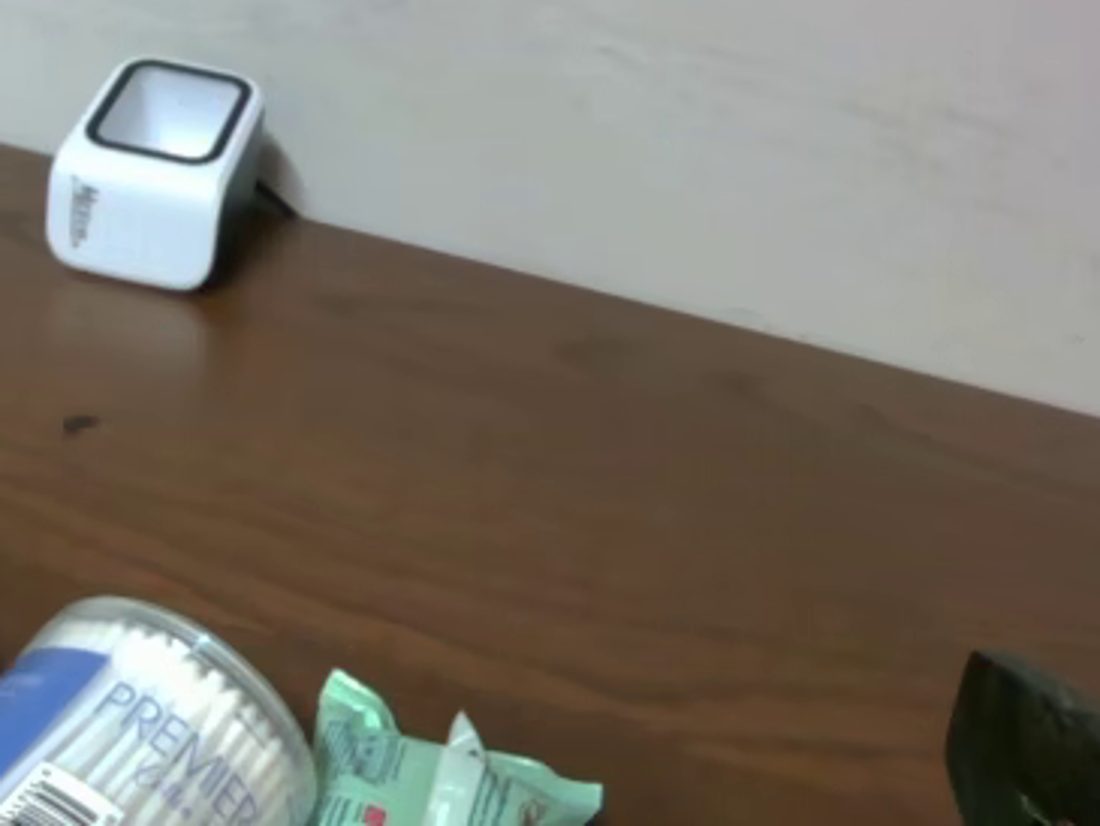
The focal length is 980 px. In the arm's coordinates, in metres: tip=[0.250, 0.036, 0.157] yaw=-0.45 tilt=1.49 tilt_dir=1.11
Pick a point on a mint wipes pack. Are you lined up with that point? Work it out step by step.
Mint wipes pack: pixel (444, 818)
Spot straight below the gripper: below the image
Offset right in the image ≈ 0.022 m
Offset up in the image ≈ 0.093 m
Image right, in the arm's axes = (cos(yaw), sin(yaw)) = (cos(-0.45), sin(-0.45)) = (0.900, -0.435)
Image up, in the arm's axes = (-sin(yaw), cos(yaw)) = (0.435, 0.900)
Move = offset right * image right + offset up * image up = 0.022 * (0.900, -0.435) + 0.093 * (0.435, 0.900) = (0.060, 0.074) m
Target = tip + move = (0.250, 0.036) + (0.060, 0.074) = (0.310, 0.110) m
Distance to move = sqrt(0.060^2 + 0.074^2) = 0.095 m
Lined up (within 0.02 m)? 0.095 >= 0.02, so no
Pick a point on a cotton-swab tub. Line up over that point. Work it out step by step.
Cotton-swab tub: pixel (143, 773)
Spot straight below the gripper: below the image
Offset right in the image ≈ -0.045 m
Offset up in the image ≈ 0.065 m
Image right, in the arm's axes = (cos(yaw), sin(yaw)) = (cos(-0.45), sin(-0.45)) = (0.900, -0.435)
Image up, in the arm's axes = (-sin(yaw), cos(yaw)) = (0.435, 0.900)
Move = offset right * image right + offset up * image up = -0.045 * (0.900, -0.435) + 0.065 * (0.435, 0.900) = (-0.012, 0.078) m
Target = tip + move = (0.250, 0.036) + (-0.012, 0.078) = (0.238, 0.114) m
Distance to move = sqrt((-0.012)^2 + 0.078^2) = 0.079 m
Lined up to begin with (within 0.02 m)? 0.079 >= 0.02, so no
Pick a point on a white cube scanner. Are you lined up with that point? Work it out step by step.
White cube scanner: pixel (158, 161)
Spot straight below the gripper: below the image
Offset right in the image ≈ -0.133 m
Offset up in the image ≈ 0.421 m
Image right, in the arm's axes = (cos(yaw), sin(yaw)) = (cos(-0.45), sin(-0.45)) = (0.900, -0.435)
Image up, in the arm's axes = (-sin(yaw), cos(yaw)) = (0.435, 0.900)
Move = offset right * image right + offset up * image up = -0.133 * (0.900, -0.435) + 0.421 * (0.435, 0.900) = (0.063, 0.437) m
Target = tip + move = (0.250, 0.036) + (0.063, 0.437) = (0.313, 0.473) m
Distance to move = sqrt(0.063^2 + 0.437^2) = 0.442 m
Lined up (within 0.02 m)? 0.442 >= 0.02, so no
